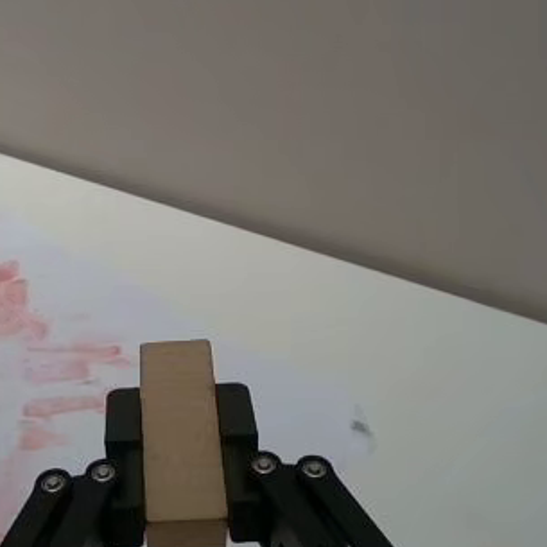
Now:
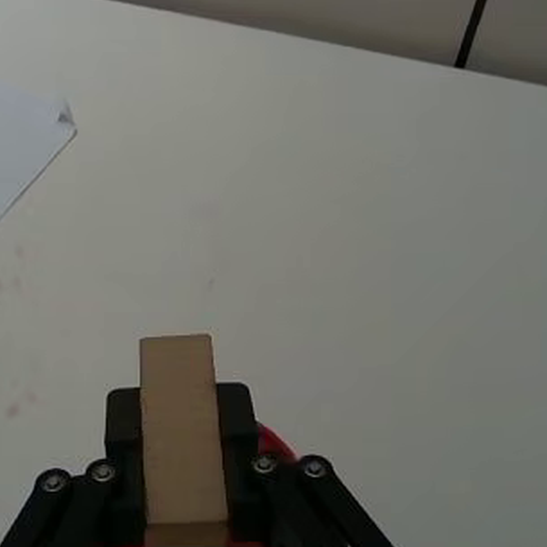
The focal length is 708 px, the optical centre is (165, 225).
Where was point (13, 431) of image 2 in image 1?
out of view
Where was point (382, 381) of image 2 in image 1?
out of view
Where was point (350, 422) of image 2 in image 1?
out of view
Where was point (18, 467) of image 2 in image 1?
out of view
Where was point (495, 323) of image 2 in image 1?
out of view
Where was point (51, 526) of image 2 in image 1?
on the gripper
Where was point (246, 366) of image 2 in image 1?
out of view
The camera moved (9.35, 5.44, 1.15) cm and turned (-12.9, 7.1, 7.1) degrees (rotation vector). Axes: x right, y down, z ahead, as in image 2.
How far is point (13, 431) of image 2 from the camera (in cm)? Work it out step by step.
Same point in image 1: out of view, so can't triangulate
Estimated depth ≈ 22.8 cm
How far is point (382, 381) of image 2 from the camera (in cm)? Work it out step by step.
Same point in image 1: out of view, so can't triangulate
Estimated depth ≈ 23.7 cm
